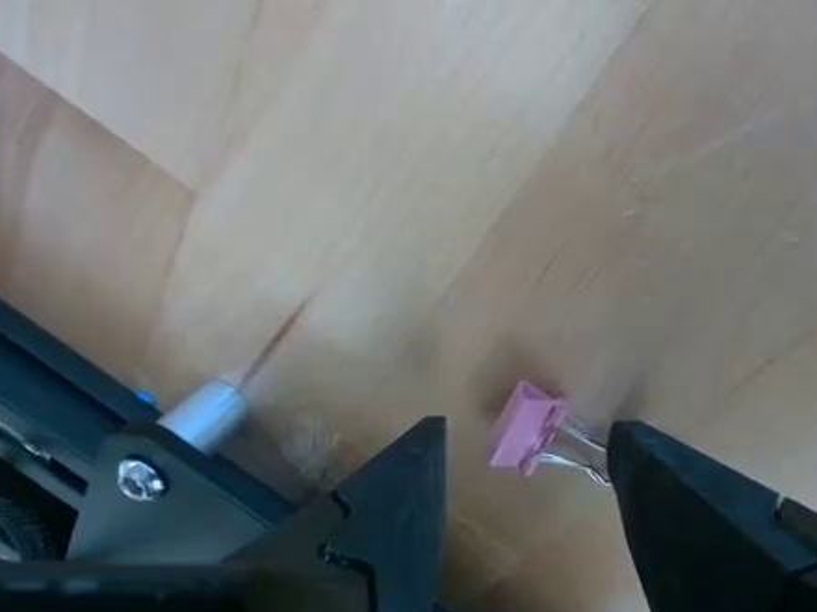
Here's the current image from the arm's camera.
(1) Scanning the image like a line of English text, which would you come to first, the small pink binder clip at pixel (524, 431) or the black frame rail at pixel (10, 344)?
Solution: The black frame rail.
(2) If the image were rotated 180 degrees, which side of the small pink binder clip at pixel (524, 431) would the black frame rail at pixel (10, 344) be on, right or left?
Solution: Right.
